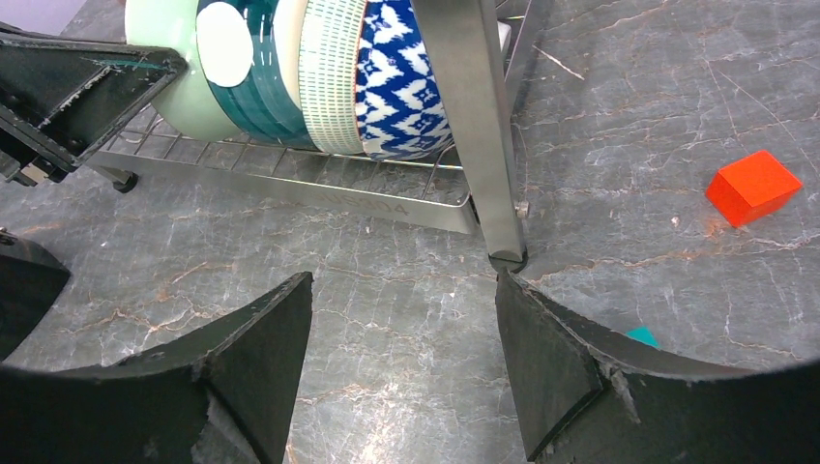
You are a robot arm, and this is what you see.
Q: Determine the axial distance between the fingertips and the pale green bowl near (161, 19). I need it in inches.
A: 6.0 in
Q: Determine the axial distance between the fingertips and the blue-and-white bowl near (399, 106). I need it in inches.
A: 3.3 in
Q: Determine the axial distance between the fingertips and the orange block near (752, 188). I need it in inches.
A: 2.6 in
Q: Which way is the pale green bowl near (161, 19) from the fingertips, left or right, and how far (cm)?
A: 13.4 cm to the left
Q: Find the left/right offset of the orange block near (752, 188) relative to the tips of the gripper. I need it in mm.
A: 173 mm to the right
